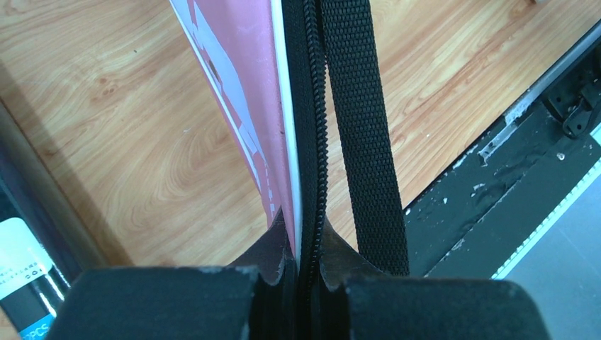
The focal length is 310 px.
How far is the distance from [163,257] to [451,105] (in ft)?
1.079

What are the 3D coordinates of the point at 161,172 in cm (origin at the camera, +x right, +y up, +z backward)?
(-13.2, 0.0, -27.9)

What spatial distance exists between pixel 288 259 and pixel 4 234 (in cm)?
22.8

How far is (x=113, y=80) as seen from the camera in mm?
275

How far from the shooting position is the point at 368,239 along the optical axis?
112 millimetres

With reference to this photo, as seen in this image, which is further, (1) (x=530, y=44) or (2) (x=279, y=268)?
(1) (x=530, y=44)

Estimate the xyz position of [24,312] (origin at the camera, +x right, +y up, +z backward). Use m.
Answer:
(-0.187, -0.093, -0.201)

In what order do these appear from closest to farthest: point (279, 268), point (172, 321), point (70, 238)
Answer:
point (172, 321), point (279, 268), point (70, 238)

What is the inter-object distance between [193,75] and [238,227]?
14.9cm

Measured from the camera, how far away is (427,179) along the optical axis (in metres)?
0.323

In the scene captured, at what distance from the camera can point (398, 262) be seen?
0.365 feet

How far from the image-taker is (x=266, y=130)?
0.348ft

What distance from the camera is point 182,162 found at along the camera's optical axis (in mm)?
282

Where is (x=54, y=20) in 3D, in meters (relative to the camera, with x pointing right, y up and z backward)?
(-0.223, 0.136, -0.268)

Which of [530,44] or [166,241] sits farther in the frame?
[530,44]

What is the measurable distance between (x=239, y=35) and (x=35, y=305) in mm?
228

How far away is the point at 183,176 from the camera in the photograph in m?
0.282

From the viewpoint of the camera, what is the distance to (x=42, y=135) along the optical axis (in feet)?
0.864

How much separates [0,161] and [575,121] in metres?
0.542

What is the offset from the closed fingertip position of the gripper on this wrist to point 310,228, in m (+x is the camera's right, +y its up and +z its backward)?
(0.003, 0.001, 0.060)

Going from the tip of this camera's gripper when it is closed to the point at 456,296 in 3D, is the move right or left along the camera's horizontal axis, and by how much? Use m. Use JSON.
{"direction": "right", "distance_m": 0.017}

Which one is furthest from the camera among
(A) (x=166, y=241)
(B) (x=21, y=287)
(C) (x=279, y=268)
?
(A) (x=166, y=241)

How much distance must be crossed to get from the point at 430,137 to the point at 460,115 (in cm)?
4.4

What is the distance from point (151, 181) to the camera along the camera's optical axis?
0.908 ft

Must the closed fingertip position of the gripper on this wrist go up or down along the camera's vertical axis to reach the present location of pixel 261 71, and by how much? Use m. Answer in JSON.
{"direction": "up", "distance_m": 0.050}

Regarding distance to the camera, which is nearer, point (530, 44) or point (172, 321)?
point (172, 321)

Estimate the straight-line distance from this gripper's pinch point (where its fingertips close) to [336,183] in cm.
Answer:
16.1
